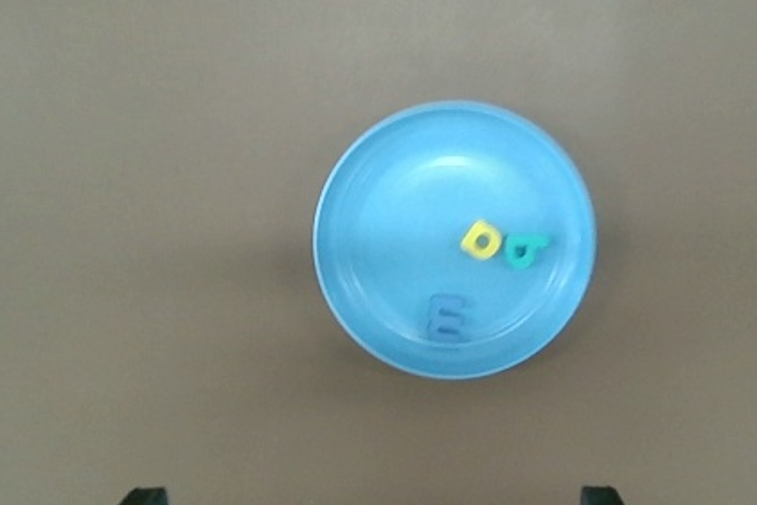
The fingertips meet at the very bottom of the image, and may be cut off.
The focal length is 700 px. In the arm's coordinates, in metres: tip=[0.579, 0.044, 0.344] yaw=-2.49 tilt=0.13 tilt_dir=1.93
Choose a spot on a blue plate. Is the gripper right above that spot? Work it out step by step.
Blue plate: at (454, 241)
Where the gripper would land: (424, 223)
Gap right in the image ≈ 0.022 m
Gap up in the image ≈ -0.013 m
Image right, in the arm's axes = (cos(yaw), sin(yaw)) = (cos(-2.49), sin(-2.49)) = (-0.795, -0.606)
Image up, in the arm's axes = (-sin(yaw), cos(yaw)) = (0.606, -0.795)
Move = gap right × image right + gap up × image up = 0.022 × (-0.795, -0.606) + (-0.013) × (0.606, -0.795) = (-0.025, -0.003) m
Target = tip + move = (0.579, 0.044) + (-0.025, -0.003) = (0.554, 0.041) m
Length of the move = √((-0.025)² + (-0.003)²) = 0.025 m
Lined up (within 0.02 m)? 0.025 ≥ 0.02, so no
